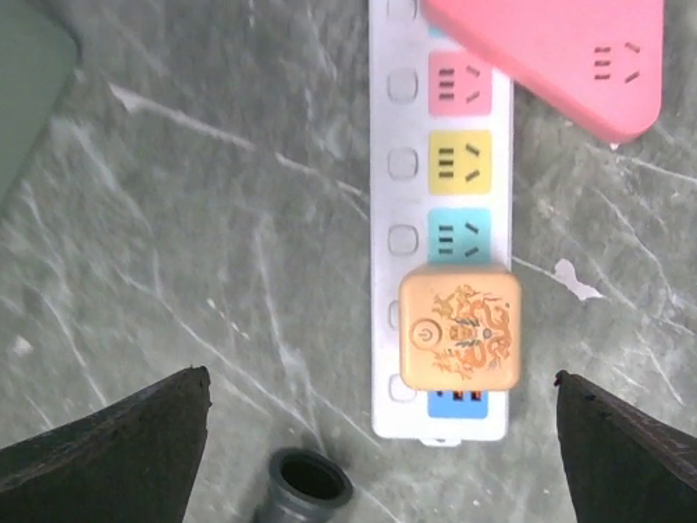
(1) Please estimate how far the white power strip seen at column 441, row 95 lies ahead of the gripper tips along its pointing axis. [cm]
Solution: 21.5
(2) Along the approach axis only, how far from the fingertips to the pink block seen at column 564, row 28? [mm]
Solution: 207
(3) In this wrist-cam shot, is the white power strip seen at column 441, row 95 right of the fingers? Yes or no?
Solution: yes
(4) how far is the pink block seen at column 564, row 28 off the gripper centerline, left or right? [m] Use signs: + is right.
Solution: 0.081
